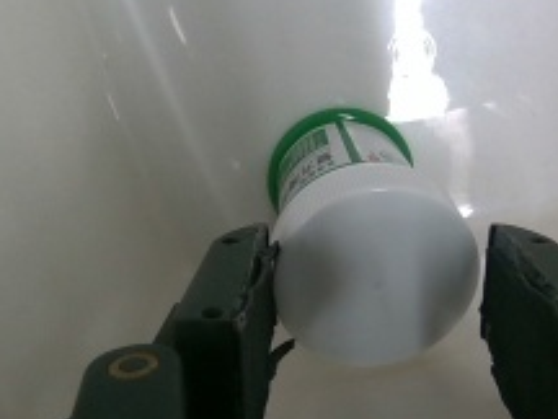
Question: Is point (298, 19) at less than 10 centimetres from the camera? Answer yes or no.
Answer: no

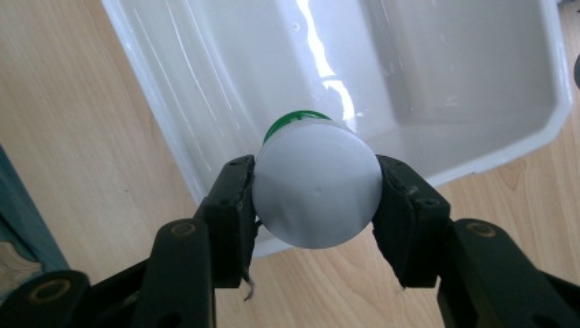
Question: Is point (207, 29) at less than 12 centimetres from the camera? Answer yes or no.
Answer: no

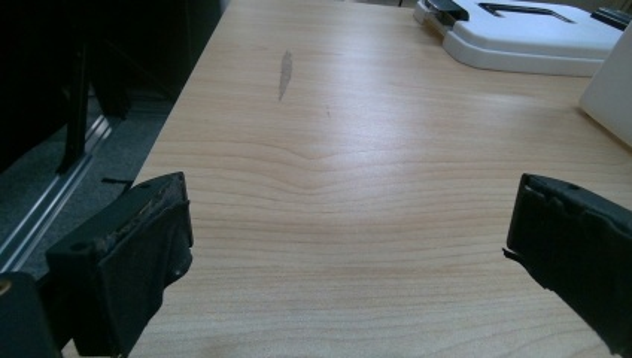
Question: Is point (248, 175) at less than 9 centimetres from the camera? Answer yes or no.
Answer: no

